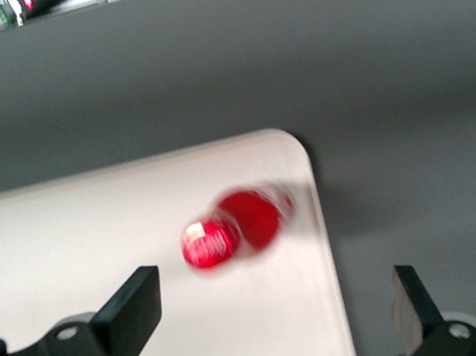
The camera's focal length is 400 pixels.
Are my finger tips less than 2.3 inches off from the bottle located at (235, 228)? no
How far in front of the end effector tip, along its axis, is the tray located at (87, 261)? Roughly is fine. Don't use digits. nine inches
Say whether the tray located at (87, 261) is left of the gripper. yes
